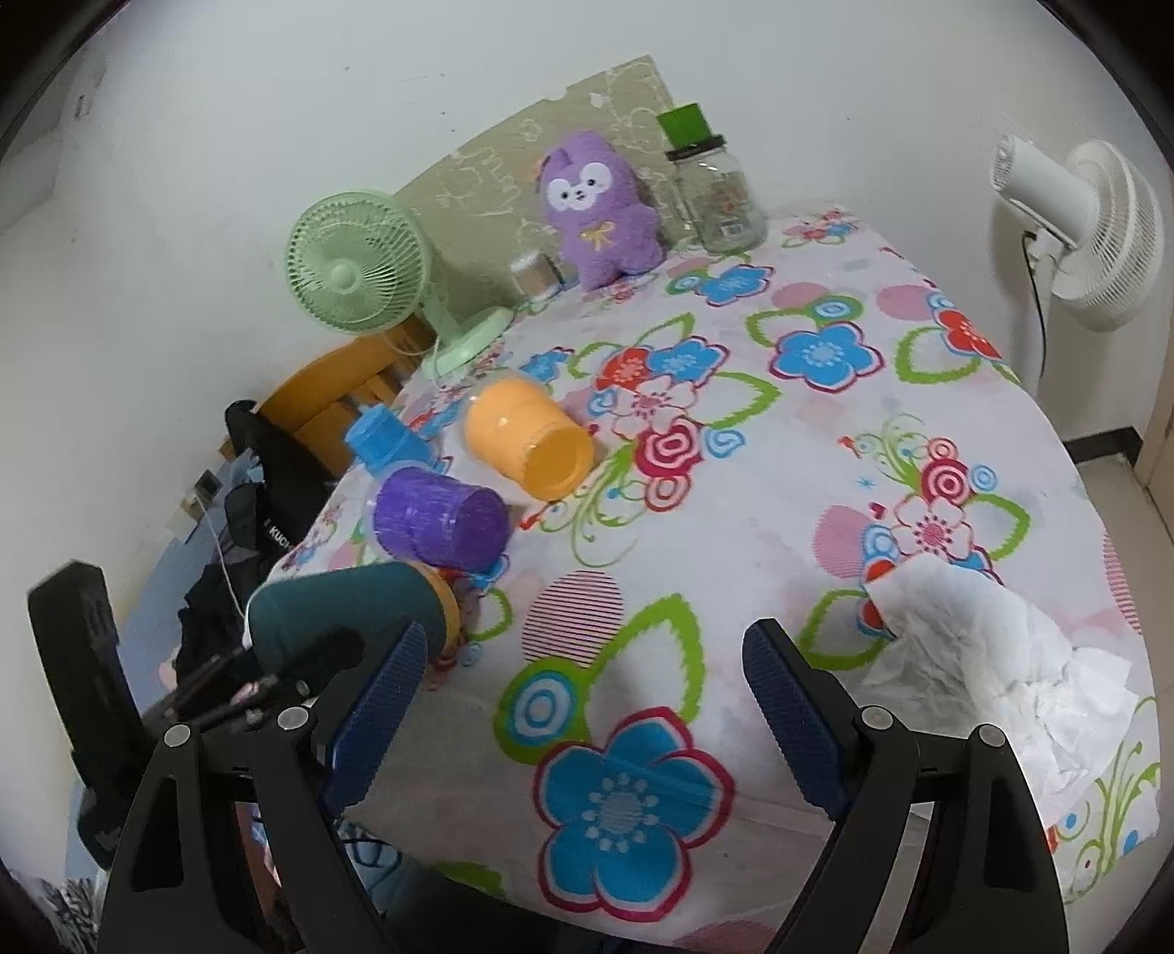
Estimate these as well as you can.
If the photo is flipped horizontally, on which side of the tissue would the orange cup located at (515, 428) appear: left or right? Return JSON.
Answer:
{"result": "right"}
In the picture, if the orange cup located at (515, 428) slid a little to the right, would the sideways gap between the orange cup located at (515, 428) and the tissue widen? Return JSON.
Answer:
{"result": "no"}
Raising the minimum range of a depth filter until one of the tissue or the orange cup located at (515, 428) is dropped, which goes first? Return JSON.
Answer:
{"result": "the tissue"}
